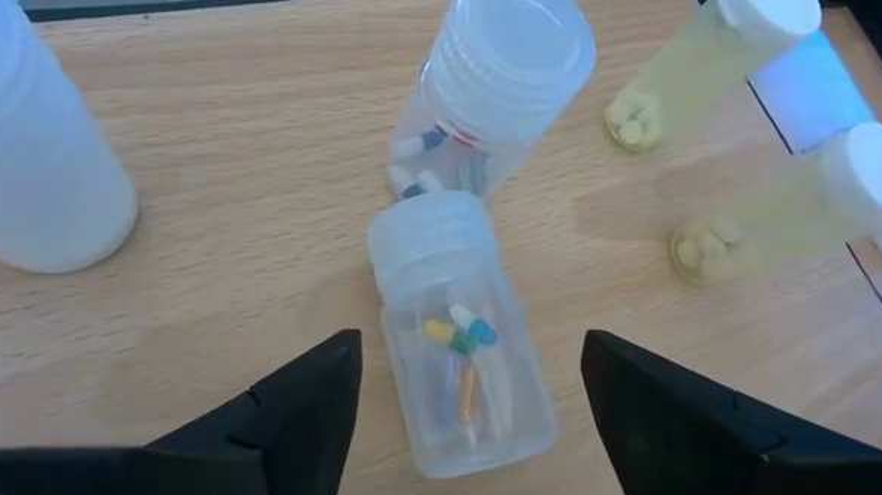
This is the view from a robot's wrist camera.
Operator: After mirroring the image left-to-right, on which side of the gripper, right or left, would the whitish medicine bottle at 740,32 sit?
Robot: left
Operator: From the camera's view, which side of the gripper is the white cap at 863,151 on, right or left?
Robot: right
Operator: Hit the white cap at 863,151 from its right side, as seen in the image: would it move toward the picture's middle?
Robot: yes
